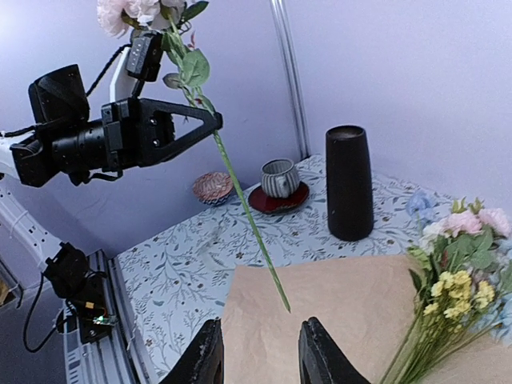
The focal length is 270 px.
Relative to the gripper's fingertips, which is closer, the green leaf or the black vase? The green leaf.
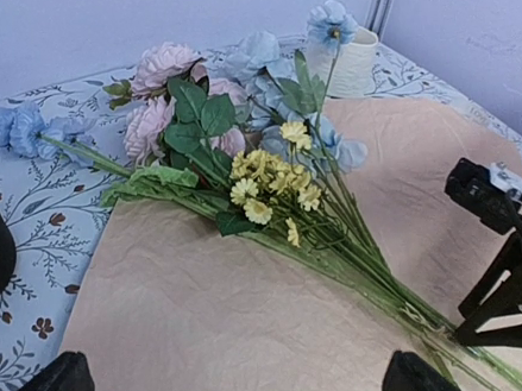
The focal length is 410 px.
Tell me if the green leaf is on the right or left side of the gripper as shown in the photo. Left.
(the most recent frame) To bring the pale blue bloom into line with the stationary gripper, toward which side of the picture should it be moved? Left.
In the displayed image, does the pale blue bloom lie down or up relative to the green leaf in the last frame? Up.
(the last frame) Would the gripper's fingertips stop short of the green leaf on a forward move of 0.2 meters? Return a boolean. True
